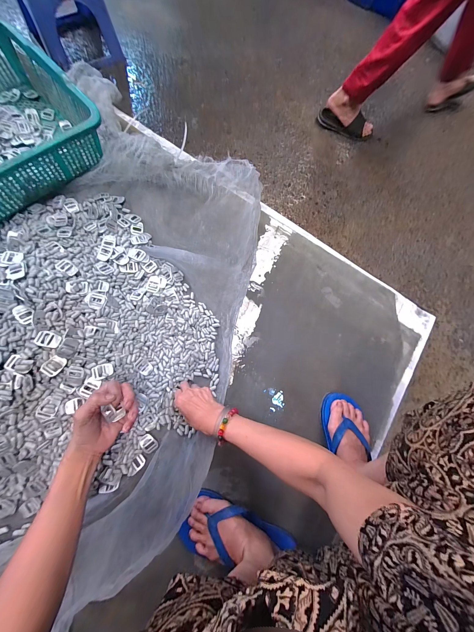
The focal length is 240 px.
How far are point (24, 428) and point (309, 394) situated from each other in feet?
1.89

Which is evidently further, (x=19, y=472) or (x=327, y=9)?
(x=327, y=9)

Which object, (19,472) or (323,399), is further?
(323,399)

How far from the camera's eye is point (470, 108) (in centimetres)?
104.0

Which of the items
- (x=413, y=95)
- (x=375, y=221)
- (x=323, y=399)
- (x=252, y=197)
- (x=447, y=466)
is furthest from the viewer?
(x=413, y=95)

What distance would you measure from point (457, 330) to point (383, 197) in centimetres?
55.9

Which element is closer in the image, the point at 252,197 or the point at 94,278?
the point at 94,278

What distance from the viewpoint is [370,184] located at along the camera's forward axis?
0.93 m

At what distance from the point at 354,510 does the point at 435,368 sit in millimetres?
775

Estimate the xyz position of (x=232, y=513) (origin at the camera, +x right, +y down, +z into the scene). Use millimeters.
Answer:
(-9, 384, 461)

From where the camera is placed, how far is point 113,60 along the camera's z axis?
0.84m

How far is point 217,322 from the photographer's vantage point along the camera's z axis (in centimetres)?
59.1

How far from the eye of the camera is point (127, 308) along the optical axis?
535 mm

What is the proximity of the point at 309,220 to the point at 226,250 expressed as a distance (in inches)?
15.89

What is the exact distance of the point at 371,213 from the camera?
90.1 centimetres

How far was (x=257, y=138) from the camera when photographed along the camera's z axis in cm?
90.6

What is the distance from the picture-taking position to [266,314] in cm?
62.4

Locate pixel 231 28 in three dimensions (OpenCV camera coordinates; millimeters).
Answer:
(-20, -1162, 960)

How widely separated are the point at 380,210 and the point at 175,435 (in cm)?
103.2

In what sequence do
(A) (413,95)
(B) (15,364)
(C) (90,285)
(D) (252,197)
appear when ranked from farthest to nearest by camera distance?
(A) (413,95), (D) (252,197), (C) (90,285), (B) (15,364)

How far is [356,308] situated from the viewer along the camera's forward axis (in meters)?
0.65

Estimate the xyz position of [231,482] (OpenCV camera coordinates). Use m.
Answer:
(-0.013, 0.361, 0.514)

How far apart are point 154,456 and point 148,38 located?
1.44 m
